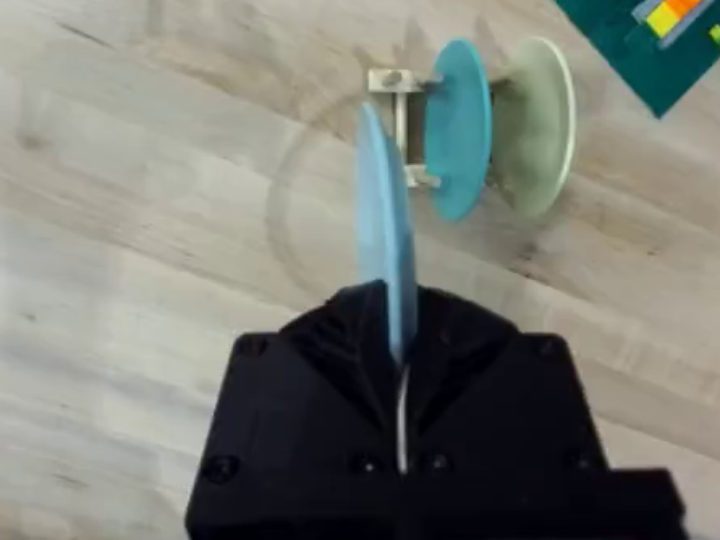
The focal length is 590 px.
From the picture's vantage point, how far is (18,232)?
17.58 inches

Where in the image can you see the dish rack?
[405, 130]

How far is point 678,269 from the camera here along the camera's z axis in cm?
47.5

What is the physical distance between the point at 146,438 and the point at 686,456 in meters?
0.47

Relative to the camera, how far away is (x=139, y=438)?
19.31 inches

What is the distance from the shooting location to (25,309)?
461mm

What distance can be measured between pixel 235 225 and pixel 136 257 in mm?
77

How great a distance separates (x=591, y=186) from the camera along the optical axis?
45.5 cm

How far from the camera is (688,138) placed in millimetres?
449

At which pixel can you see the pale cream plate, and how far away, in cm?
[537,123], 37.0 cm

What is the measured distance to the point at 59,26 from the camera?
414mm

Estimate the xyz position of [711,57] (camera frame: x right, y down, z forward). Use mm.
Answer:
(266, -162, 430)

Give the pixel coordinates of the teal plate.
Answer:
(461, 125)

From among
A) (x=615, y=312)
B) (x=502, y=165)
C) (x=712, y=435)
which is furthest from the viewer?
(x=712, y=435)

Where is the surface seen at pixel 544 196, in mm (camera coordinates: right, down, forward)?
(114, -46, 359)

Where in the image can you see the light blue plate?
(385,236)

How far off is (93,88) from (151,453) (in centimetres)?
28.6

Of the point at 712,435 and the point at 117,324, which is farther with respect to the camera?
the point at 712,435

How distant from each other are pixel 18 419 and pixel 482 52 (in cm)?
45.5

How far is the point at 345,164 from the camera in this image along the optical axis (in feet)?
1.45

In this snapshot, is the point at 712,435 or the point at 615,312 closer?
the point at 615,312
